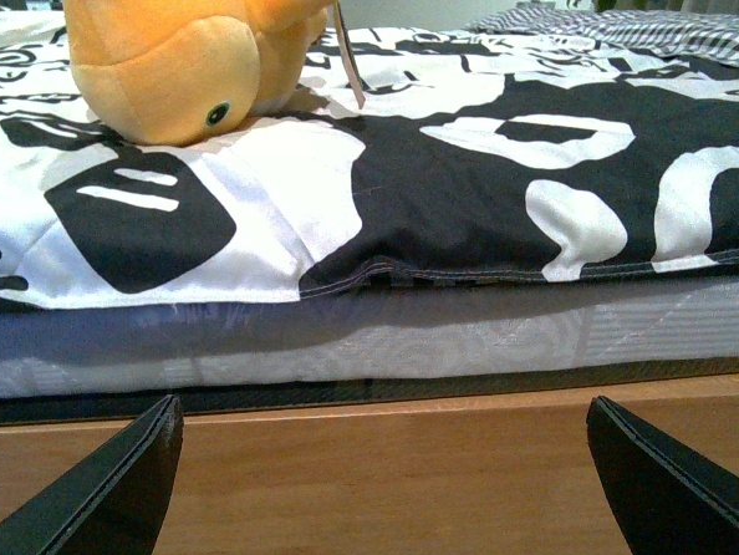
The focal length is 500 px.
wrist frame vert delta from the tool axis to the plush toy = Up 4.7 cm.
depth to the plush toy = 24.7 cm.
